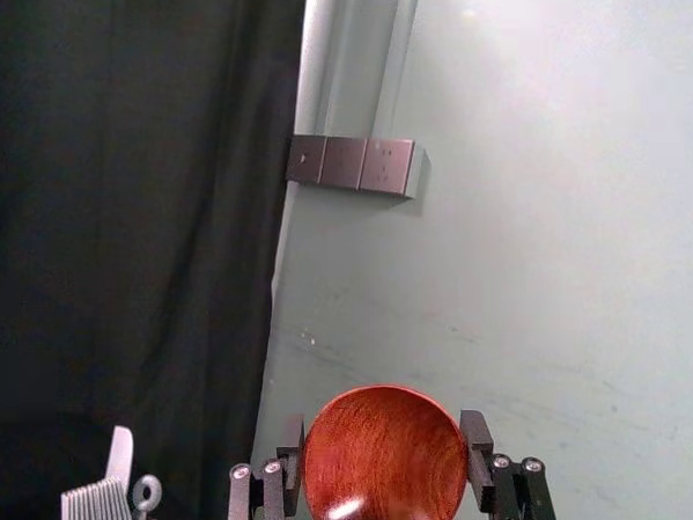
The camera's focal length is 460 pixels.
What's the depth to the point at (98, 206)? 72.2 centimetres
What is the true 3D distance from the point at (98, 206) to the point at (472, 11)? 65.7 centimetres
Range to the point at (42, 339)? 72.1 centimetres
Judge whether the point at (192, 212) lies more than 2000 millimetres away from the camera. no
